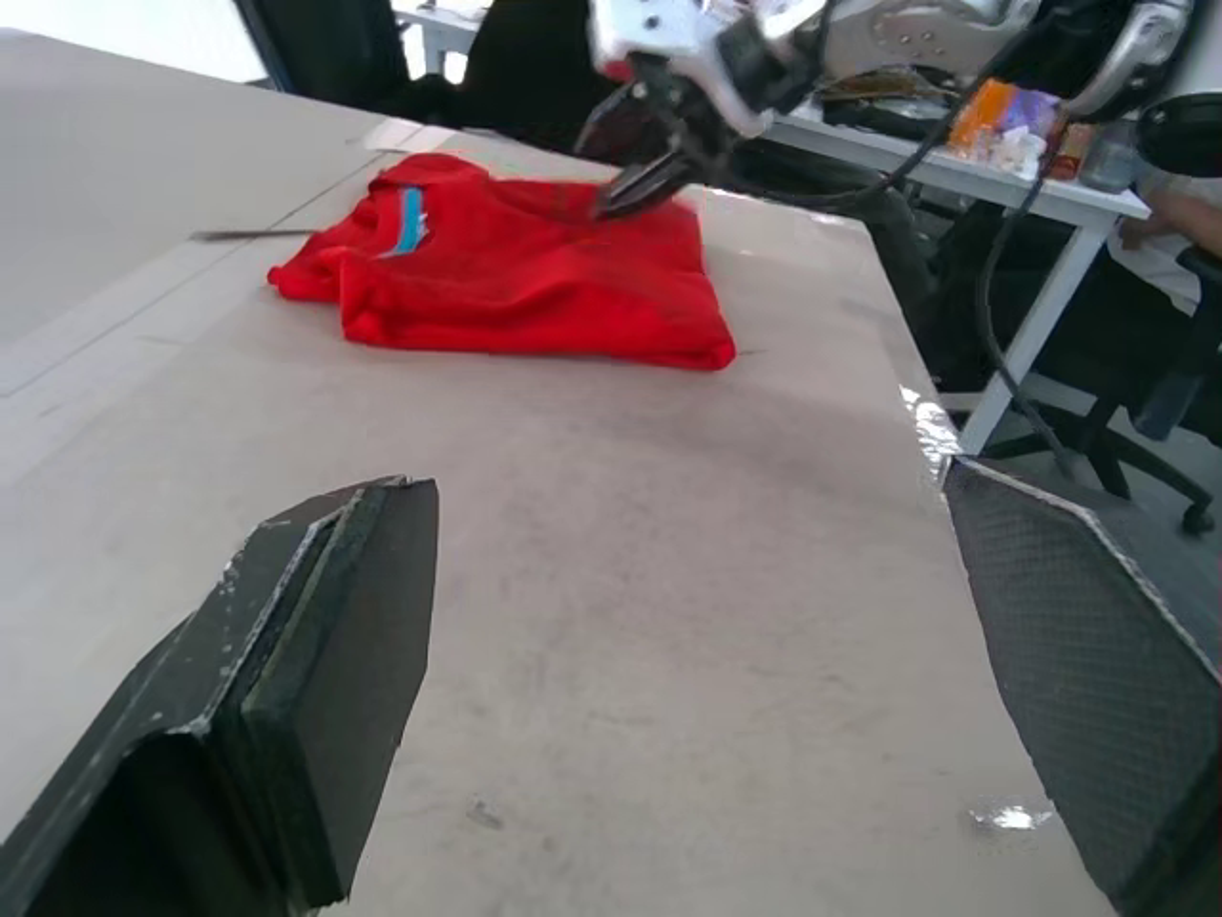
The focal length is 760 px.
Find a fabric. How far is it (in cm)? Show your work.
Pixel: (451, 258)
Edges: (307, 243), (703, 271)
Size in pixels = sqrt((703 - 307)^2 + (271 - 243)^2) = 397 px
True size ≈ 21.5 cm
Depth = focal length * true size / size in pixels = 760 * 21.5 / 397 = 41.2 cm
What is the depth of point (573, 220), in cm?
44.9
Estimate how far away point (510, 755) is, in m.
0.188
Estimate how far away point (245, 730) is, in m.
0.056
